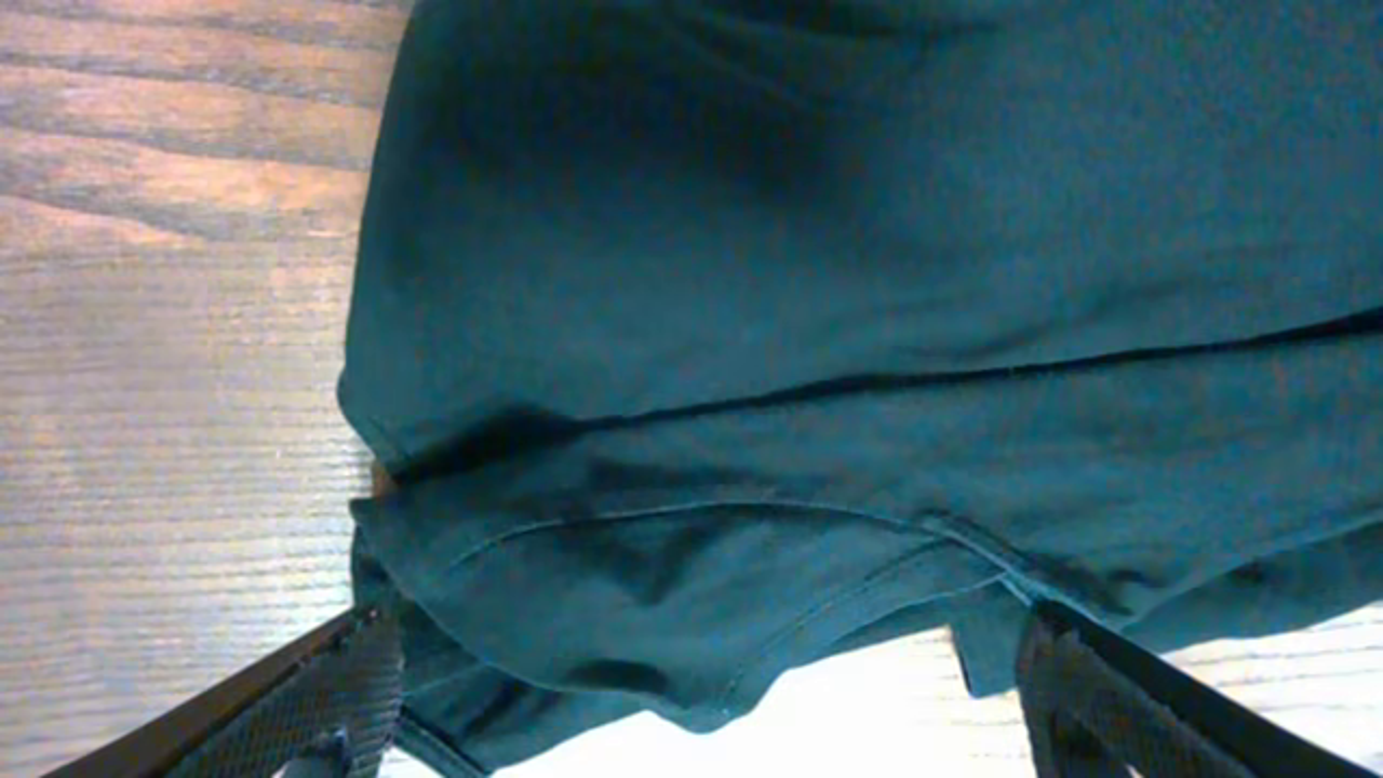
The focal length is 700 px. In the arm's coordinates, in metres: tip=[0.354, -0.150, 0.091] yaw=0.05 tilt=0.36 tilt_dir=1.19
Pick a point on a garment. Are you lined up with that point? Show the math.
Garment: pixel (867, 333)
Spot straight below the gripper: (637, 473)
Gap right in the image ≈ 0.063 m
Gap up in the image ≈ 0.037 m
Image right, in the arm's axes = (cos(yaw), sin(yaw)) = (cos(0.05), sin(0.05)) = (0.999, 0.050)
Image up, in the arm's axes = (-sin(yaw), cos(yaw)) = (-0.050, 0.999)
Move = gap right * image right + gap up * image up = 0.063 * (0.999, 0.050) + 0.037 * (-0.050, 0.999) = (0.061, 0.040) m
Goal = tip + move = (0.354, -0.150) + (0.061, 0.040) = (0.415, -0.110) m
Distance to move = sqrt(0.061^2 + 0.040^2) = 0.073 m
Lined up (within 0.02 m)? 0.073 >= 0.02, so no
